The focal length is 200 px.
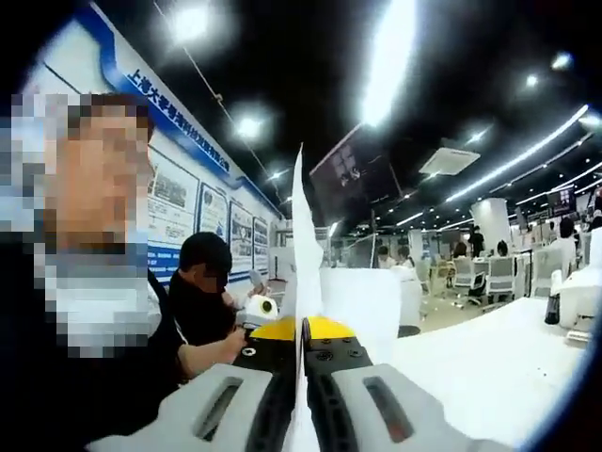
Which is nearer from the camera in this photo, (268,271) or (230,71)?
(230,71)

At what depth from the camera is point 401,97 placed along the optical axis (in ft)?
5.873

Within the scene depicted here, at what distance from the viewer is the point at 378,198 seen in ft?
2.428

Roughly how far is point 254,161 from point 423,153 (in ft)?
10.064

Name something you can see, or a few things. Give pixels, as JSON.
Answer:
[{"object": "papers", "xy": [303, 264]}]

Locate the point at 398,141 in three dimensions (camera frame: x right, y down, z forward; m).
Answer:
(1.530, -1.382, 2.653)

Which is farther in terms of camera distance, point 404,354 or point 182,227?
point 182,227

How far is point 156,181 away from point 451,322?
12.487ft

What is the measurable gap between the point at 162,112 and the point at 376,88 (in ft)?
6.629

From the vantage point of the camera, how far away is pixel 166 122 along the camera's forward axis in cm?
129.3

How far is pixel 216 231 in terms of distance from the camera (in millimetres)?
2275

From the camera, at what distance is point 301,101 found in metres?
2.101

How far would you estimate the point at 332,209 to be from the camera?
42.11 inches

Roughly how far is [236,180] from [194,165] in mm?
1071

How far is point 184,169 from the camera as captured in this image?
167.7 centimetres

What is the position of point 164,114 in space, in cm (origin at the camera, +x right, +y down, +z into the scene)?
(-121.7, -101.2, 121.2)

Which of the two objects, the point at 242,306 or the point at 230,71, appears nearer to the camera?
the point at 242,306

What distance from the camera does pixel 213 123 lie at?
212.8 centimetres
